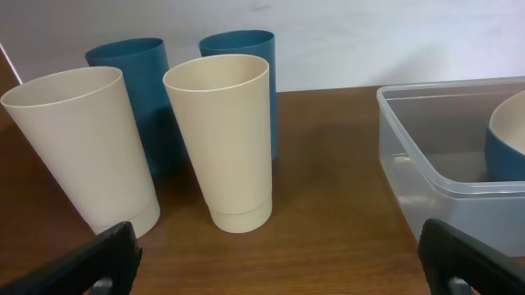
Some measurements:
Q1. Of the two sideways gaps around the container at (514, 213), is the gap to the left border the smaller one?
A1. no

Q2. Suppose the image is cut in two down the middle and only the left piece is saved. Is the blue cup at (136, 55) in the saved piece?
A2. yes

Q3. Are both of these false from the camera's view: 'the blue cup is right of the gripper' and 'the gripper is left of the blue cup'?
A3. yes

